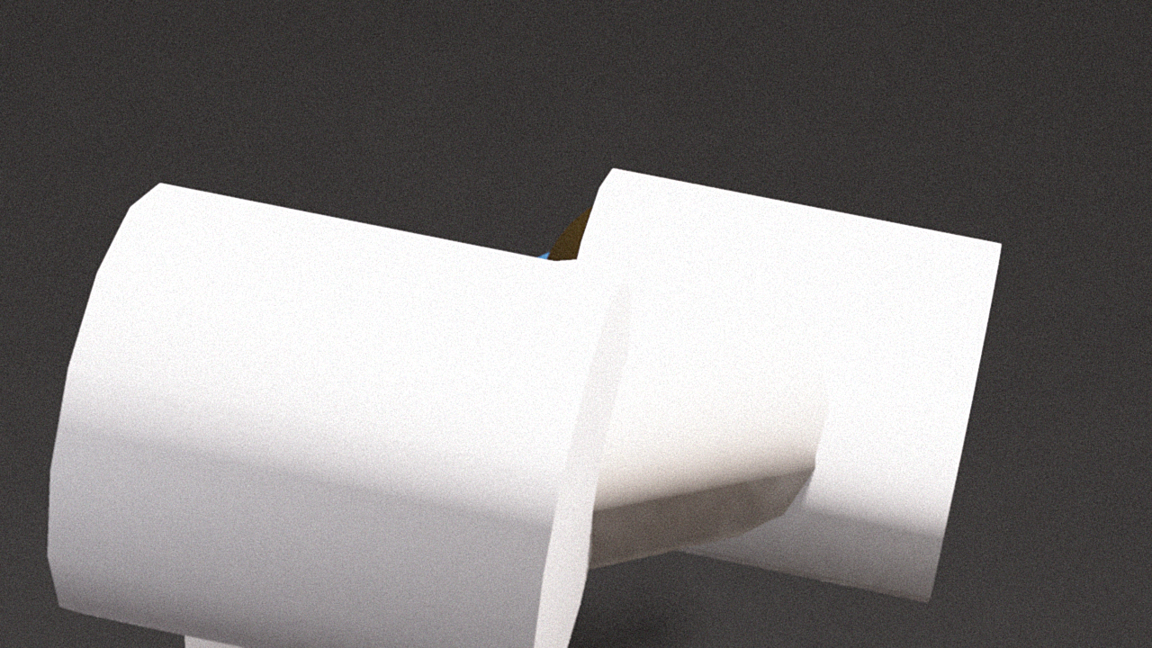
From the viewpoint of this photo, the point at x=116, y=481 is 75 cm away.
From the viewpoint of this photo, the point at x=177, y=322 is 75 cm away.
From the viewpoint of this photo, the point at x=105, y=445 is 74 cm away.
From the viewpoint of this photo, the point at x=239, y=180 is 175 cm away.
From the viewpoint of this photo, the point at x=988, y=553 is 158 cm away.
